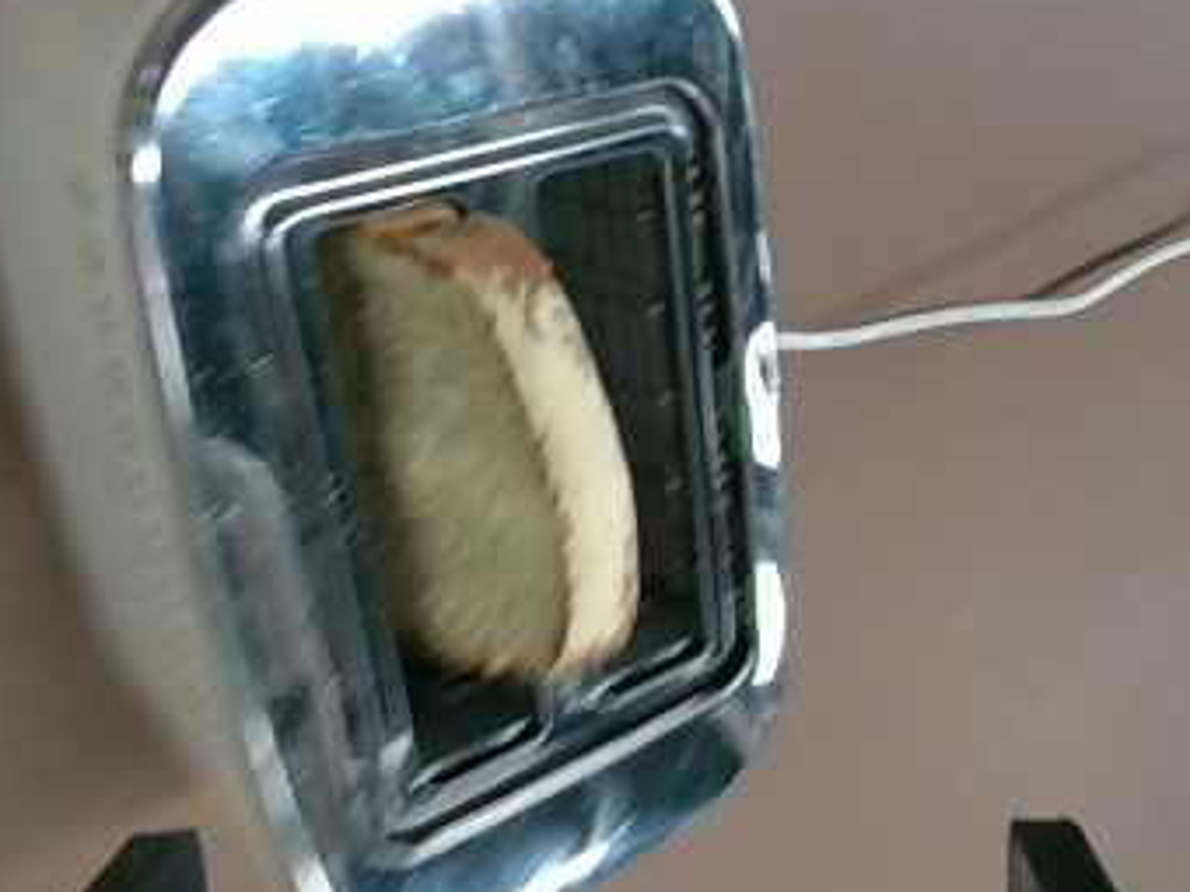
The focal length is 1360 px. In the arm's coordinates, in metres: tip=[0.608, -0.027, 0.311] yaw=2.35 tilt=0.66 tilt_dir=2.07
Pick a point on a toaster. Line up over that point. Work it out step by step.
Toaster: pixel (204, 351)
Spot straight below the gripper: (232, 505)
Offset right in the picture ≈ -0.002 m
Offset up in the picture ≈ 0.033 m
Picture right, in the arm's axes = (cos(yaw), sin(yaw)) = (cos(2.35), sin(2.35)) = (-0.703, 0.711)
Picture up, in the arm's axes = (-sin(yaw), cos(yaw)) = (-0.711, -0.703)
Move = offset right × picture right + offset up × picture up = -0.002 × (-0.703, 0.711) + 0.033 × (-0.711, -0.703) = (-0.022, -0.025) m
Goal = tip + move = (0.608, -0.027) + (-0.022, -0.025) = (0.586, -0.052) m
Distance to move = √((-0.022)² + (-0.025)²) = 0.033 m
Lined up before the move (within 0.02 m)? 0.033 ≥ 0.02, so no
